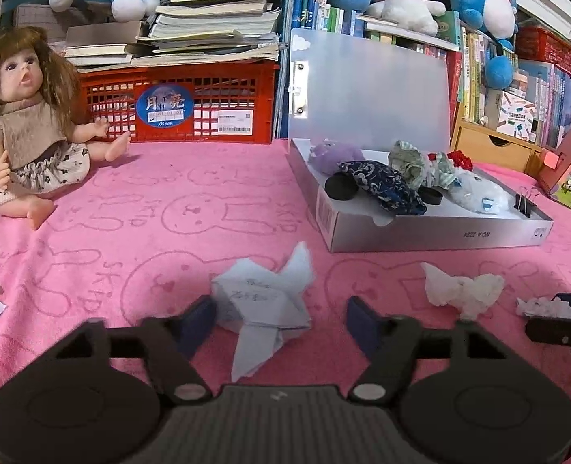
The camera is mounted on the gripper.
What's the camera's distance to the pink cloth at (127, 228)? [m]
about 0.239 metres

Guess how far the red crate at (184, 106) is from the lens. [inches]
about 18.3 inches

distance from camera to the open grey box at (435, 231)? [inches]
about 9.3 inches

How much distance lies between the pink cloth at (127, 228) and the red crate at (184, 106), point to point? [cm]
about 31.1 centimetres

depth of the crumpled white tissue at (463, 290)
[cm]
about 16.6 centimetres

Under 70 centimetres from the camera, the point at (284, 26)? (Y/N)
Y

